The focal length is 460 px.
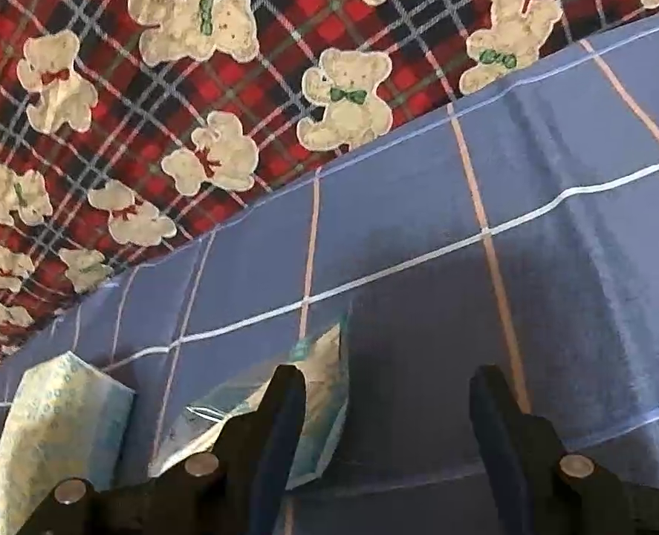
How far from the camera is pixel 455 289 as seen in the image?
170 mm

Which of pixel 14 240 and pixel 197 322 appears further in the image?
pixel 14 240

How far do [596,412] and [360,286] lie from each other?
116mm

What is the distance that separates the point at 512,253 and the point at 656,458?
94 mm

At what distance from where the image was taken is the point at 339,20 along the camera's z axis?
0.732 ft

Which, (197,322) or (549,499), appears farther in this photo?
(197,322)

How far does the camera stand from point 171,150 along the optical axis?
286 mm

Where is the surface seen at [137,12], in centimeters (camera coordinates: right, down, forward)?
(-11.2, -14.0, 21.1)

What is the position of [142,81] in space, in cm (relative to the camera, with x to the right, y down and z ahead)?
(-11.6, -11.1, 24.4)

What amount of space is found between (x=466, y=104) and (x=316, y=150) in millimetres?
101

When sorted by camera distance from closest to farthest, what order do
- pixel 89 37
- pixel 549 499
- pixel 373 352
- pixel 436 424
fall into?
pixel 549 499
pixel 436 424
pixel 373 352
pixel 89 37

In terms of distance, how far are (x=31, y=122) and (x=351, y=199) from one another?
22.5 cm

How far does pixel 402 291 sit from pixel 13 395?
0.47 m

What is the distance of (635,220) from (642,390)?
66 mm

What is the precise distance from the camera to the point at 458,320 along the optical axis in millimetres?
161

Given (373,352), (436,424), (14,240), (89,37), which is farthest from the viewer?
(14,240)

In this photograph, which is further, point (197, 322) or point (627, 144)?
point (197, 322)

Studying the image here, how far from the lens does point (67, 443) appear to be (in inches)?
8.04

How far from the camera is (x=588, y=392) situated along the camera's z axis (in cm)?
11.7

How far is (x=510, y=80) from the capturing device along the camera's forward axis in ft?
0.75

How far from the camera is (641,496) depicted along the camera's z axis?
6.0cm

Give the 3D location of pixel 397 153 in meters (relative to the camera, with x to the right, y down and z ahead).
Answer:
(0.038, -0.064, 0.248)

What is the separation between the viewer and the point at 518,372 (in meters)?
0.13
